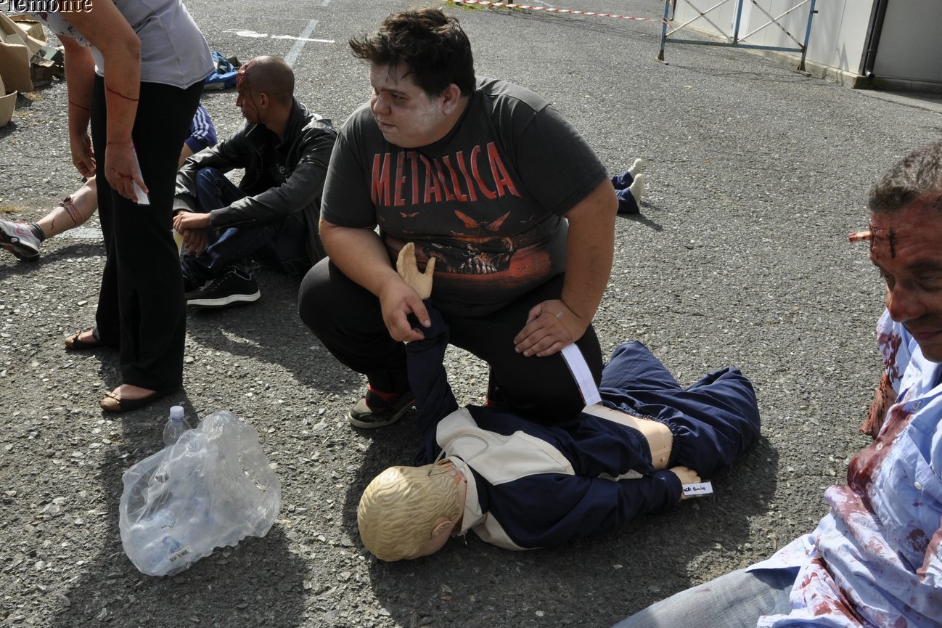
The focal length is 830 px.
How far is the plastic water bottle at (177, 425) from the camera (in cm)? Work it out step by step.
Opposite edges: (180, 405), (168, 445)
Physical size ≈ 13.2 cm
Apparent size = sqrt((180 - 168)^2 + (445 - 405)^2) = 42 px
Depth = focal length * physical size / apparent size = 830 * 13.2 / 42 = 260.9 cm
